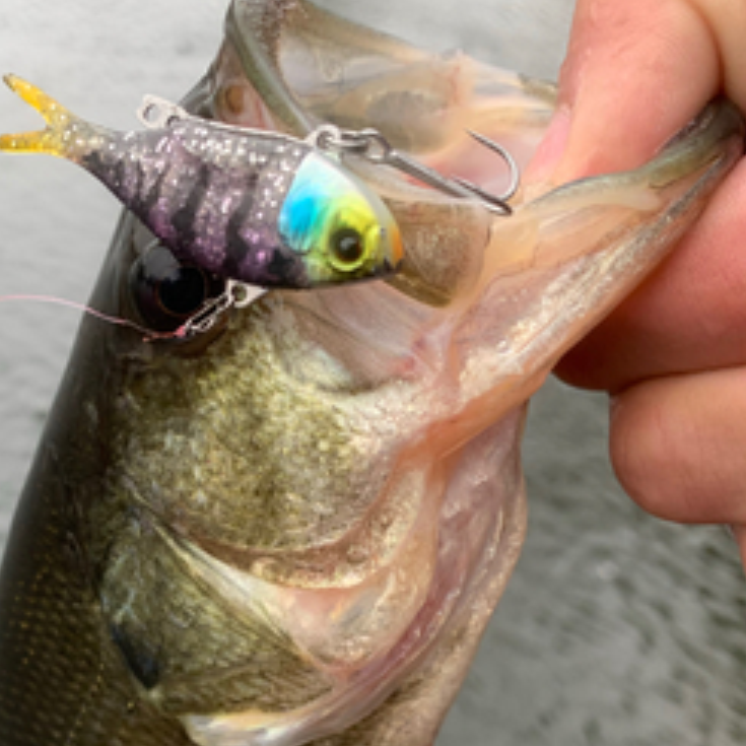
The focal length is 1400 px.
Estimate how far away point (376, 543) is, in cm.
22.7
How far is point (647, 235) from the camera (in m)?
0.196
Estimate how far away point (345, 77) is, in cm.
21.2
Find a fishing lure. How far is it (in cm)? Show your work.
Pixel: (226, 193)
Opposite edges: (7, 83), (400, 257)
Size in pixels = √((400 − 7)² + (257 − 83)²) = 430 px
Physical size ≈ 5.3 cm
Depth = focal length × physical size ÷ size in pixels = 1400 × 5.3 ÷ 430 = 17.3 cm
